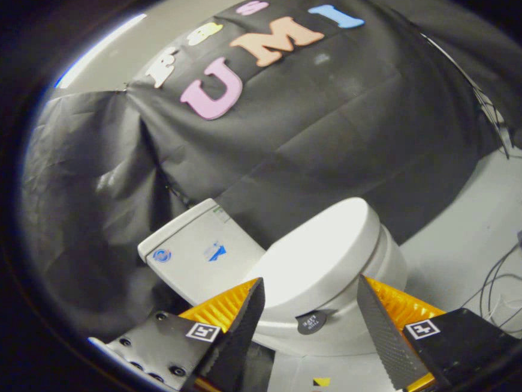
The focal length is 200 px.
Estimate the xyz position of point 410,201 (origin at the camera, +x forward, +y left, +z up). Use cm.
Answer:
(63.9, -61.0, -2.2)

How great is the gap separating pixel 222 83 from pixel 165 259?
83.8 centimetres

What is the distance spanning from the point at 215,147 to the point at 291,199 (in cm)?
43.6

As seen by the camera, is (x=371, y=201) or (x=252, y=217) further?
(x=252, y=217)

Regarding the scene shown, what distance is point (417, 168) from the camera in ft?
1.973

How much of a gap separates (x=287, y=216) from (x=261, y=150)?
1.099 ft

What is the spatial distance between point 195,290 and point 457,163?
113.9 cm

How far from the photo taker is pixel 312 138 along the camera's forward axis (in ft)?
2.339

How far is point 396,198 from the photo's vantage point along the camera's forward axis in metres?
0.658

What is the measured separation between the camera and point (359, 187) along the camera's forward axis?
0.700m

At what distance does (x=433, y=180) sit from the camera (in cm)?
58.7

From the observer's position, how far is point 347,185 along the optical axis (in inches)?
28.12

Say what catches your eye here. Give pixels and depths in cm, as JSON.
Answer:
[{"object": "pale grey floor", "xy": [465, 245], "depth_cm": 37.9}]

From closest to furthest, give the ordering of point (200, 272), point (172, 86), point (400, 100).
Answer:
point (200, 272) → point (400, 100) → point (172, 86)

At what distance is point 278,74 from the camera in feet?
2.274

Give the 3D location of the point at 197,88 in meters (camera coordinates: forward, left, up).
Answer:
(0.815, 0.362, 0.600)

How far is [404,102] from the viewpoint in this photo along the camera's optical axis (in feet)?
1.807
